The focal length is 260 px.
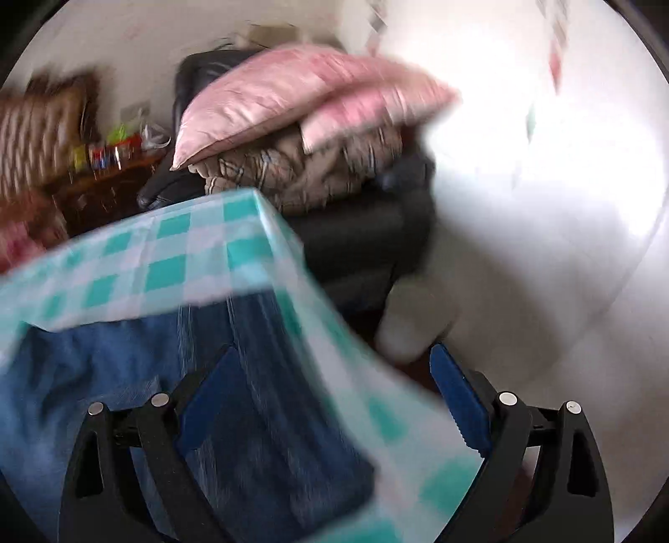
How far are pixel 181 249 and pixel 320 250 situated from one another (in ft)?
1.318

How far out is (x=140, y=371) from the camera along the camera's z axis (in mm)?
148

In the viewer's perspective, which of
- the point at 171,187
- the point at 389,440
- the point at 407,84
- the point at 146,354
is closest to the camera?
the point at 146,354

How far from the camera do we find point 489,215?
64.0cm

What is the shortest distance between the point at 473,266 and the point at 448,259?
107 mm

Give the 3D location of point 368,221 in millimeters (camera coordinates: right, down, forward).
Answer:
(88, -156, 705)

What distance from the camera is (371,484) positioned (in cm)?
12.7

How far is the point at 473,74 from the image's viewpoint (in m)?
0.496

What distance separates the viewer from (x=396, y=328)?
0.806 m

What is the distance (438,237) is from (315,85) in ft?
2.050

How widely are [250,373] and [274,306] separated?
0.188 feet

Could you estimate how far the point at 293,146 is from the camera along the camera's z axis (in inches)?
23.75

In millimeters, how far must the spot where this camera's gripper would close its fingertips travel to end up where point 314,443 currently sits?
73

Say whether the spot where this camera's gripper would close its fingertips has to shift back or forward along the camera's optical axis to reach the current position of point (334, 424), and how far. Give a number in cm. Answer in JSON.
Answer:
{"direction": "forward", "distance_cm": 3.2}

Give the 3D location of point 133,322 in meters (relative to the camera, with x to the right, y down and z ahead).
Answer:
(-0.181, 0.040, 0.175)

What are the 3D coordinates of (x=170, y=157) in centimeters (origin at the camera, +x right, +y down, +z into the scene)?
(-56.0, -40.7, 67.2)

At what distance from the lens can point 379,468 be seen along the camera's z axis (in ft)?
0.481

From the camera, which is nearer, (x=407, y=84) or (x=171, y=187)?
(x=171, y=187)

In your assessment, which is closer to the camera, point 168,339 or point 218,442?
point 218,442

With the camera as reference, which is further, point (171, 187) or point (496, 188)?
point (496, 188)

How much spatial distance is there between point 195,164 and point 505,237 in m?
0.823

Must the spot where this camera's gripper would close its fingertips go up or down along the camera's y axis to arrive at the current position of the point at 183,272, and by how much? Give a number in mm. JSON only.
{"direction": "up", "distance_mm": 43}

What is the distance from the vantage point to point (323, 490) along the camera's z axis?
11.8cm

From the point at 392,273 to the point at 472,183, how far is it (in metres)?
0.396

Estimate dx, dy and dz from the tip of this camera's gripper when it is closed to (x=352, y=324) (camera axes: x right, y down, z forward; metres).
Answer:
(0.056, 0.136, 0.821)

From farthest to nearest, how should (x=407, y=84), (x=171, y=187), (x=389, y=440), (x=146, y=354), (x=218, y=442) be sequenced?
1. (x=407, y=84)
2. (x=171, y=187)
3. (x=389, y=440)
4. (x=146, y=354)
5. (x=218, y=442)

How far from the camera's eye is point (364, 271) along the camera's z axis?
0.796 meters
